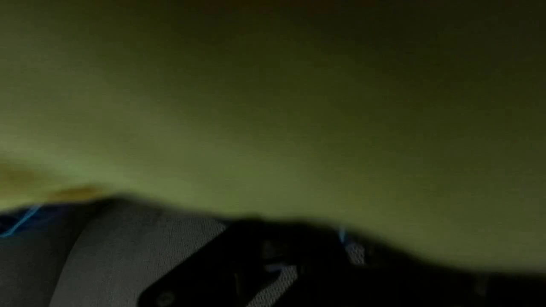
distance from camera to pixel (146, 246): 36.2 centimetres
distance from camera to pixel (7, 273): 42.4 centimetres
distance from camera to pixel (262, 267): 10.5 centimetres
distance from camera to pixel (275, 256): 9.2 centimetres
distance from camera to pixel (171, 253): 32.4 centimetres
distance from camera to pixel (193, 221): 33.0 centimetres
